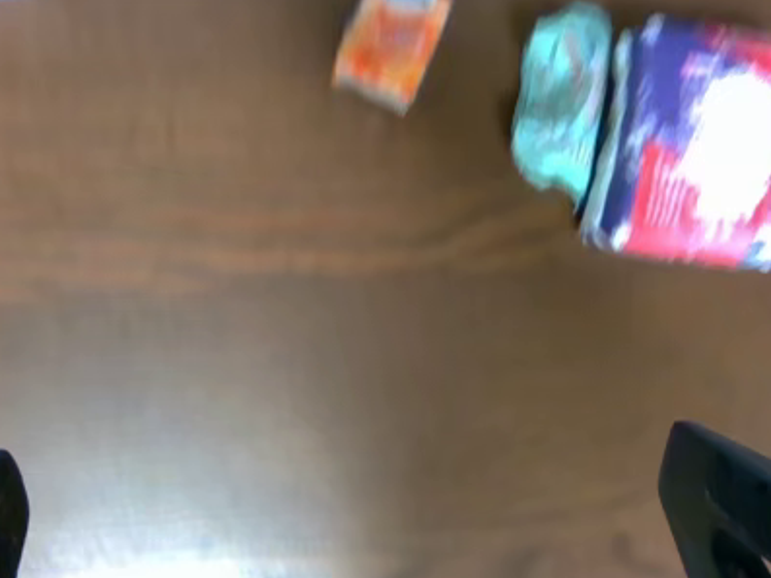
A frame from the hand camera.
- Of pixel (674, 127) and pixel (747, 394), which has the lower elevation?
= pixel (747, 394)
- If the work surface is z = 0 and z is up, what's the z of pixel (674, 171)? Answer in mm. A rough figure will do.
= 62
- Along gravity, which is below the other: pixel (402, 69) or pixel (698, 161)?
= pixel (402, 69)
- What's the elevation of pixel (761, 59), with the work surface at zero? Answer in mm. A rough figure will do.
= 73
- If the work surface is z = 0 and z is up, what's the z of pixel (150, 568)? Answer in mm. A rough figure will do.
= 0
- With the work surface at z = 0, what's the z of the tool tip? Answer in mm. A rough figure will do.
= 294
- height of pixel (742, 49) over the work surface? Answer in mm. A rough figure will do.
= 72
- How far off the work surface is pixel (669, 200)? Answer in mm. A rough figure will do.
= 59
